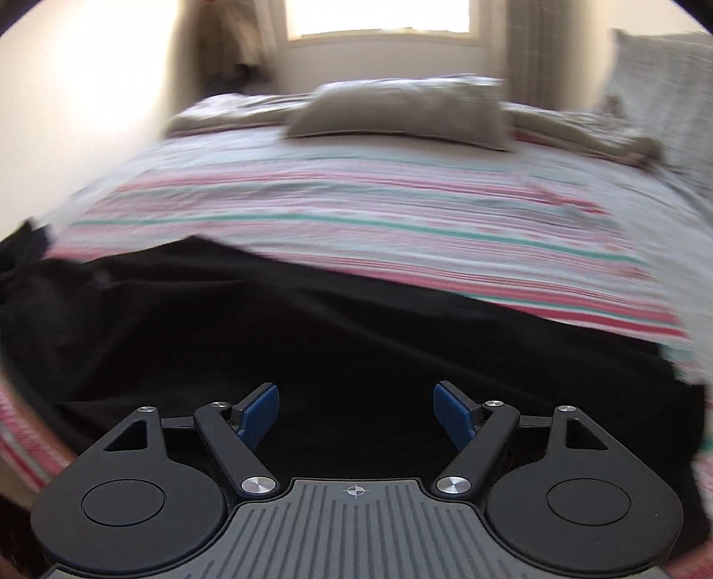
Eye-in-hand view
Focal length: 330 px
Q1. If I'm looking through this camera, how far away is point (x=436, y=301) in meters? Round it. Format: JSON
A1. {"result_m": 0.30}

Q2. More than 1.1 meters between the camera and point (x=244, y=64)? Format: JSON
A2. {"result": true}

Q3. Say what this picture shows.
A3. It shows my open gripper facing a black cloth laid over a striped bedspread, with a pillow and a bright window in the background.

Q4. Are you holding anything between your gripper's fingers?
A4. No, nothing is between them.

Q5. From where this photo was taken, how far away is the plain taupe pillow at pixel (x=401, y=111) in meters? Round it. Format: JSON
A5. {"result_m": 0.77}

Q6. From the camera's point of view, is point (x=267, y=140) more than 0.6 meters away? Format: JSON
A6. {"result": true}

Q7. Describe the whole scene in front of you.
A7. My open gripper, dark grey with blue fingertips, is in front of a bed with a striped bedspread in white, red, pink and green. A piece of black fabric is spread across the near part of the bed. A greyish pillow rests farther back, with a bright window beyond it.

